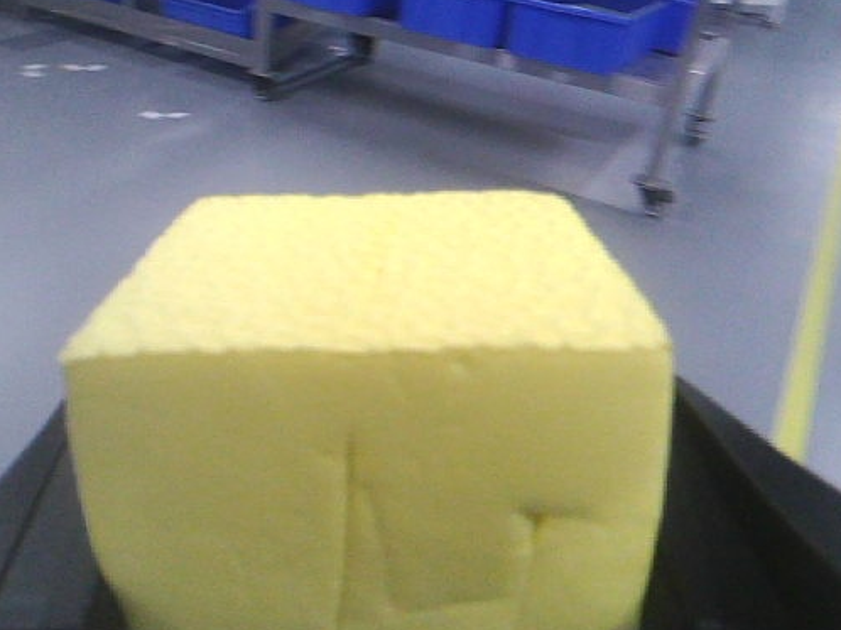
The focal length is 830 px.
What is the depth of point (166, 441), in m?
0.077
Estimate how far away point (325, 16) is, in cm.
269.2
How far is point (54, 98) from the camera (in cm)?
279.9
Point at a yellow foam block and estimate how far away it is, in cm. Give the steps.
Pixel: (372, 421)
Opposite edges: (66, 415), (671, 415)
Size in pixels = 671 - 66 = 605 px
Real size ≈ 5.7 cm
Distance = focal length · real size / size in pixels = 830 · 5.7 / 605 = 7.8 cm
